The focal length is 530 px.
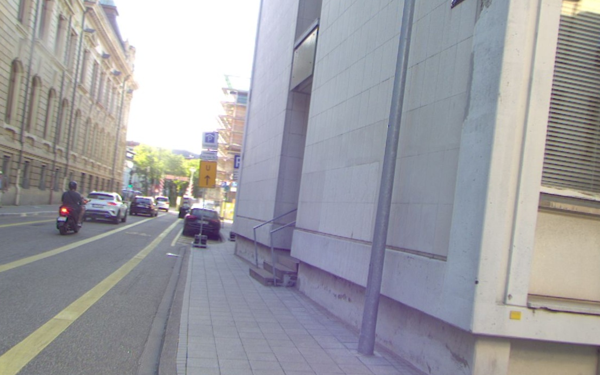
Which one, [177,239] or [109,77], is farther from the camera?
[109,77]

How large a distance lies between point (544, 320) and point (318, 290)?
4544 millimetres

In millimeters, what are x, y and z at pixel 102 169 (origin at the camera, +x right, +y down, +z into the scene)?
(-20691, -1843, 55009)

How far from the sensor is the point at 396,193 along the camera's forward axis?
242 inches

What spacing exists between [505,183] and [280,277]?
6412 millimetres

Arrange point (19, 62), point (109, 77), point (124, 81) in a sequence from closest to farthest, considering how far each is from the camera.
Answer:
1. point (19, 62)
2. point (109, 77)
3. point (124, 81)

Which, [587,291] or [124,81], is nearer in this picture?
[587,291]

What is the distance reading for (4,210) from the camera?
2374 cm

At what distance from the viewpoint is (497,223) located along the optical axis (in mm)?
4470

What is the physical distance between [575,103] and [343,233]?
3.44 m

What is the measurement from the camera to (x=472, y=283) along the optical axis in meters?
4.46

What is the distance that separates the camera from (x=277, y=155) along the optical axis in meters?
12.4

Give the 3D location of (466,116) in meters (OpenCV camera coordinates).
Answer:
(1.50, -0.61, 4.94)

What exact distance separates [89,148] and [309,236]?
43.6 metres

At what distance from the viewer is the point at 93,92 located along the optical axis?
4771 cm

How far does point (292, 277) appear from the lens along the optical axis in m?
10.2

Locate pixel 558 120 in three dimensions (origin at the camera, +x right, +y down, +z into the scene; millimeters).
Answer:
(2356, -584, 5012)

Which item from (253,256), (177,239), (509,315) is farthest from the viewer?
(177,239)

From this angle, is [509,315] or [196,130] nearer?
[509,315]

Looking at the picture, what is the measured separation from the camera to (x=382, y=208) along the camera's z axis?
19.2 ft

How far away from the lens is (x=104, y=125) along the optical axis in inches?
2101

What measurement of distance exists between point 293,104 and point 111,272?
17.3ft

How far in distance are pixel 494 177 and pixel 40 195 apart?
34916 mm
